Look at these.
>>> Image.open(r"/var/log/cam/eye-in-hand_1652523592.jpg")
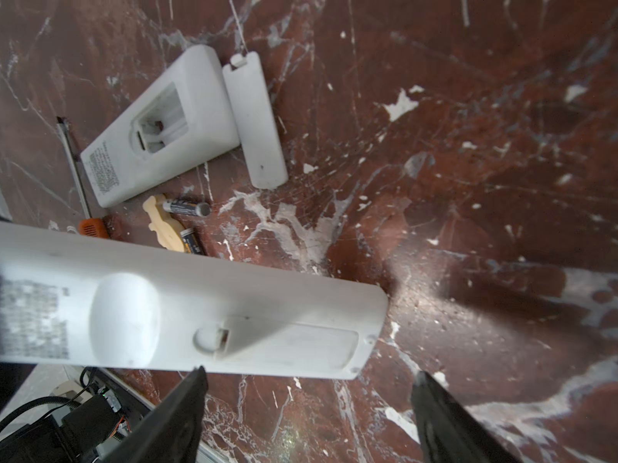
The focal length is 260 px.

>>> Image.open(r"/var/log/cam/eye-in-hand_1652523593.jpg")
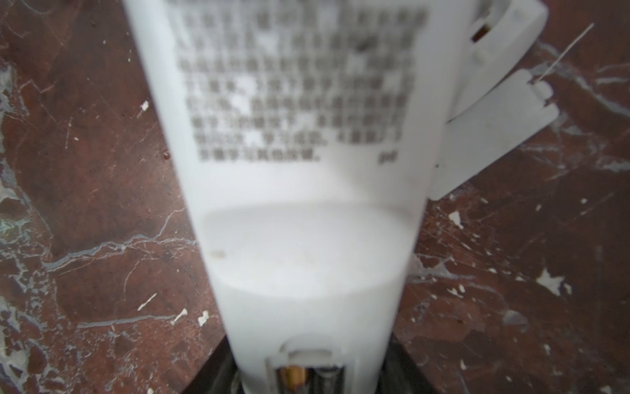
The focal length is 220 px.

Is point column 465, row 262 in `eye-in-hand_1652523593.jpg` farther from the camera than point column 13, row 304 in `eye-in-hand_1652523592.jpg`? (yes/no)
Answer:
Yes
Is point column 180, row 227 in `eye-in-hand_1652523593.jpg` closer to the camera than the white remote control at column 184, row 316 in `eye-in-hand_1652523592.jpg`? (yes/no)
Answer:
No
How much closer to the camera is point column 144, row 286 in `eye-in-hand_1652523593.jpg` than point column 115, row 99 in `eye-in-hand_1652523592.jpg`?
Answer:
3.1 inches
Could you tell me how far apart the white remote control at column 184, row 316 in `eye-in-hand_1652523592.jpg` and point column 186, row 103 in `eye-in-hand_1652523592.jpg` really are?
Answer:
4.0 inches
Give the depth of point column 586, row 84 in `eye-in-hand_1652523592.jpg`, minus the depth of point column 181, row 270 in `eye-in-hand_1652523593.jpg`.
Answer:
-1.8 inches
